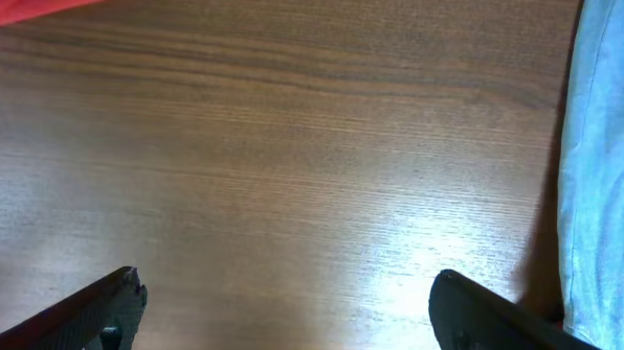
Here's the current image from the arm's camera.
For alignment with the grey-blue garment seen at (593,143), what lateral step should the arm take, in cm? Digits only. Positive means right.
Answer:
+21.3
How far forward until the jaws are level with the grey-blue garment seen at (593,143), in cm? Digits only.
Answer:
14.8
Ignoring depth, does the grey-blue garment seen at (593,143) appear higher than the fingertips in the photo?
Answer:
yes
